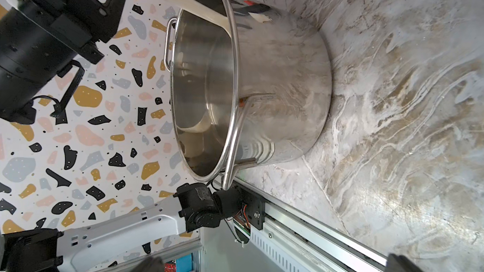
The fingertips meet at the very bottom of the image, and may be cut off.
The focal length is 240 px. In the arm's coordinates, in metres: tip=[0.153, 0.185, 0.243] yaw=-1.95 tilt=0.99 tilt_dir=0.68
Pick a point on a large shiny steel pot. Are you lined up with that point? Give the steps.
Large shiny steel pot: at (250, 84)
Going straight down, the gripper lands at: (465, 183)
Error right in the image ≈ -0.148 m
Error up in the image ≈ 0.093 m
Image right, in the arm's axes = (cos(yaw), sin(yaw)) = (cos(-1.95), sin(-1.95)) = (-0.370, -0.929)
Image up, in the arm's axes = (-sin(yaw), cos(yaw)) = (0.929, -0.370)
Move = error right × image right + error up × image up = -0.148 × (-0.370, -0.929) + 0.093 × (0.929, -0.370) = (0.141, 0.103) m
Target = tip + move = (0.153, 0.185) + (0.141, 0.103) = (0.294, 0.288) m
Length of the move = √(0.141² + 0.103²) = 0.175 m
Lined up (within 0.02 m)? 0.175 ≥ 0.02, so no
